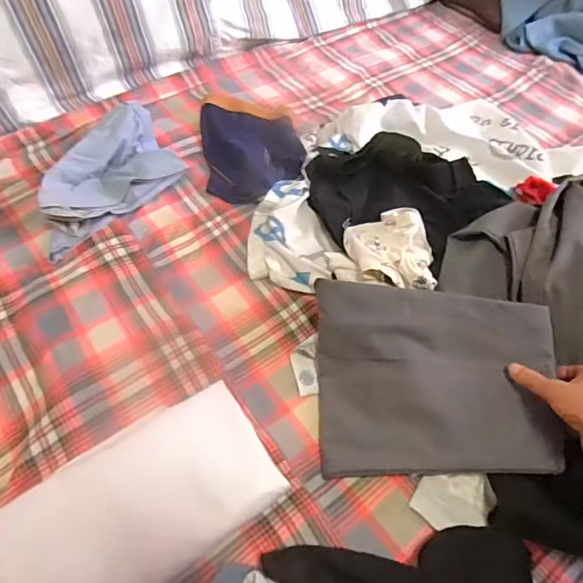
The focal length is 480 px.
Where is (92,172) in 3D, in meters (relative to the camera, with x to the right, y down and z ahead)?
(-0.307, -0.183, 0.734)

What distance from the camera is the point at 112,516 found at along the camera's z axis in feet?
1.56

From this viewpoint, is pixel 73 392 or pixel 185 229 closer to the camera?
pixel 73 392

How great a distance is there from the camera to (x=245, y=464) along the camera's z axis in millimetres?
511

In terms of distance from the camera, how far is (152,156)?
74.3cm

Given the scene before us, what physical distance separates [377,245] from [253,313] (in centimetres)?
18.9

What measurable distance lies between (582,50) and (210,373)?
115.7 cm

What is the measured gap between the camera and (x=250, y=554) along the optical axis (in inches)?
18.82

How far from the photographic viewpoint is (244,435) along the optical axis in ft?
1.71

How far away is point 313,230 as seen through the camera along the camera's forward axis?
0.70m

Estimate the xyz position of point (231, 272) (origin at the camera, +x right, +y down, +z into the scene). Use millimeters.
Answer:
(-85, -28, 683)

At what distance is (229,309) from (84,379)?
7.68 inches

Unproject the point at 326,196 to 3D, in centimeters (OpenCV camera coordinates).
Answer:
(5.4, -14.7, 73.3)

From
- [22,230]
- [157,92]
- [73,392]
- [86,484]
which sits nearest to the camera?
[86,484]

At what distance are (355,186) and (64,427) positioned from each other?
0.52 m

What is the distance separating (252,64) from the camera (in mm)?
989

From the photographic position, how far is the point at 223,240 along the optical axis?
0.72 metres

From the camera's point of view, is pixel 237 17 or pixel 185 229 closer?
pixel 185 229

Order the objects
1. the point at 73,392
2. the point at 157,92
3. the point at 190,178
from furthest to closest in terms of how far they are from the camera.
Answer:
the point at 157,92, the point at 190,178, the point at 73,392

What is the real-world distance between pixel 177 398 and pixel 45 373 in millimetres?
159

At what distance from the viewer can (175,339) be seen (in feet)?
1.98

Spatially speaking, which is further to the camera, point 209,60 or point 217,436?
point 209,60

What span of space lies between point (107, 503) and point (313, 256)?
387 millimetres
